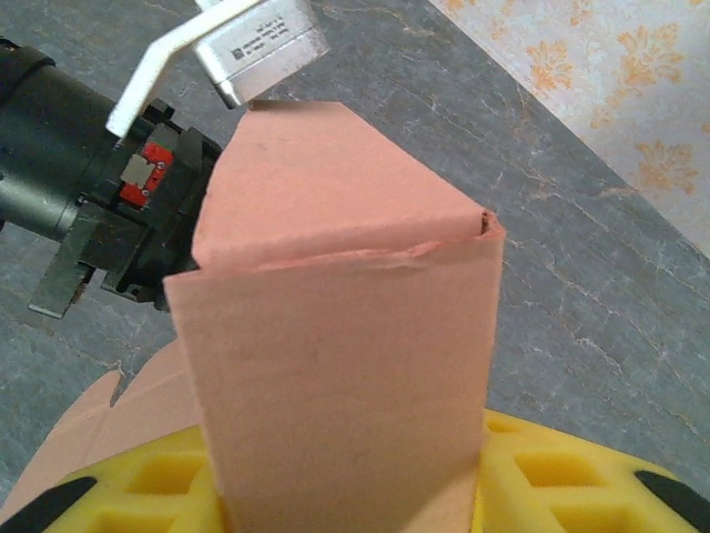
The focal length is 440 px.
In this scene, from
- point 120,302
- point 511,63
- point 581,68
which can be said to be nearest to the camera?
point 120,302

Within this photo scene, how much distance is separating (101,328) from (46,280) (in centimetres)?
22.1

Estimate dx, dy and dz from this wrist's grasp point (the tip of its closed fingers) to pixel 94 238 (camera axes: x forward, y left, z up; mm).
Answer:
(36, 80, 43)

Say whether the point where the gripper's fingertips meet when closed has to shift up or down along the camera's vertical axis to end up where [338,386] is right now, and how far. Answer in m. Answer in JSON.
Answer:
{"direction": "up", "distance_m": 0.018}

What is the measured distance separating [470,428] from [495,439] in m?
0.01

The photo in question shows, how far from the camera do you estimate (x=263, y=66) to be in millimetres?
144

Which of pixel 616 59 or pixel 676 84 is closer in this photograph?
pixel 676 84

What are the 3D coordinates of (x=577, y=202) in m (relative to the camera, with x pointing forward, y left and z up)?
(0.401, -0.202, 0.056)

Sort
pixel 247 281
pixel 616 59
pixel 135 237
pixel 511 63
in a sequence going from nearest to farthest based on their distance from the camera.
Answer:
pixel 247 281 < pixel 135 237 < pixel 616 59 < pixel 511 63

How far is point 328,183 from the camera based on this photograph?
71 millimetres

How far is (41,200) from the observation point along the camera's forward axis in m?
0.14

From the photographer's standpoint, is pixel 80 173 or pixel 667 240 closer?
pixel 80 173

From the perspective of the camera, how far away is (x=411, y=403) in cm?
6.3

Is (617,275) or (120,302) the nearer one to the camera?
(120,302)

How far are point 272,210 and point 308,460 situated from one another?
0.04m

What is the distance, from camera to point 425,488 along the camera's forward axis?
70 mm

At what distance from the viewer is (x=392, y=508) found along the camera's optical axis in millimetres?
70

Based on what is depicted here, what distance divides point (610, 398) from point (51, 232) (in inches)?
14.35

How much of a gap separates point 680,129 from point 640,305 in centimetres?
14.9

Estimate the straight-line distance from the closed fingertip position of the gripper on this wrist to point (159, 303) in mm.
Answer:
116

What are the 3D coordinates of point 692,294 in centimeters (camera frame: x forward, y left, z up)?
(36.9, -28.6, -2.7)

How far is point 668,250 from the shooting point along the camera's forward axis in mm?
386

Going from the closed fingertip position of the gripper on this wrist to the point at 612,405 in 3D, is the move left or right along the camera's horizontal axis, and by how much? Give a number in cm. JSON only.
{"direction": "right", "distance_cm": 19.1}

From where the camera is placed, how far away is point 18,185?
141 mm

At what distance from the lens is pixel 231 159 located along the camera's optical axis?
0.09 m

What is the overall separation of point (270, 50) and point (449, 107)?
33.3 cm

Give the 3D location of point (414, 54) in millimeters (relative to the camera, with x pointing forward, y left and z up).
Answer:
(469, -60, 226)
